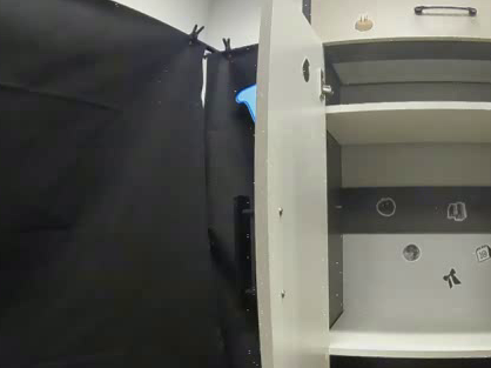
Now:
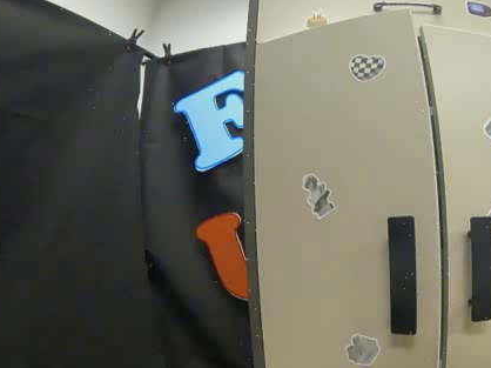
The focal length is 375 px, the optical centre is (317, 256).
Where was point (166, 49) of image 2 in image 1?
[225, 44]
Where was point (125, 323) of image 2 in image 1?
[185, 297]
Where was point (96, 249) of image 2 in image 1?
[162, 227]
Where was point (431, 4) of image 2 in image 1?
[467, 6]
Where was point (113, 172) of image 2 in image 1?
[179, 157]
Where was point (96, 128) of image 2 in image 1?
[163, 117]
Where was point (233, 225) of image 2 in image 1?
hidden
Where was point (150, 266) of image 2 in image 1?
[212, 245]
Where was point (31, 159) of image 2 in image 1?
[102, 144]
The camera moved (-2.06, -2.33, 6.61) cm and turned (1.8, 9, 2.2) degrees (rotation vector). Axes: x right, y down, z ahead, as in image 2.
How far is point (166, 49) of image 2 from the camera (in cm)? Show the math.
Match in image 1: (225, 44)
Lens distortion: too large to triangulate
Estimated depth ≈ 105.0 cm
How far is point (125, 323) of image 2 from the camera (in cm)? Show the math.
Match in image 1: (185, 297)
Lens distortion: too large to triangulate
Estimated depth ≈ 93.7 cm
